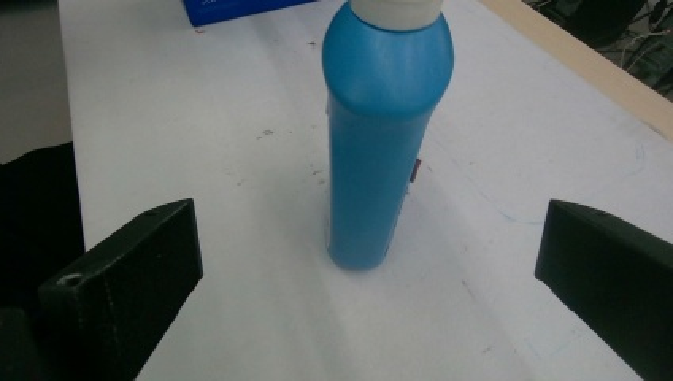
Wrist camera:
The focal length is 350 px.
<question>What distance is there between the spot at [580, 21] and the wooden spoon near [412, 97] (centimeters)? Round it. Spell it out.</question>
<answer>not found</answer>
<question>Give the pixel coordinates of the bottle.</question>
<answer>[386, 135]</answer>
